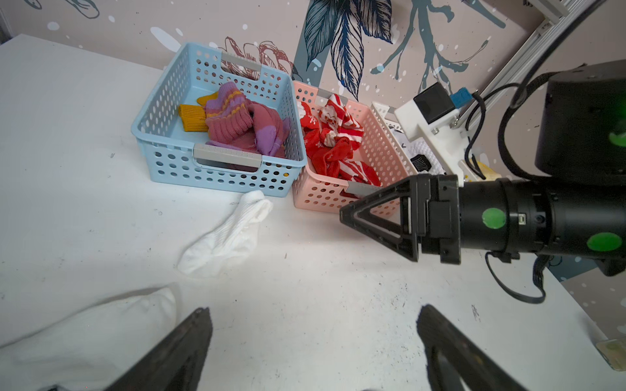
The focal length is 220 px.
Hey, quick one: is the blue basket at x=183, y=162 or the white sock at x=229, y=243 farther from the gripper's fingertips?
the blue basket

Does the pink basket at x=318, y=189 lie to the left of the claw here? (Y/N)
N

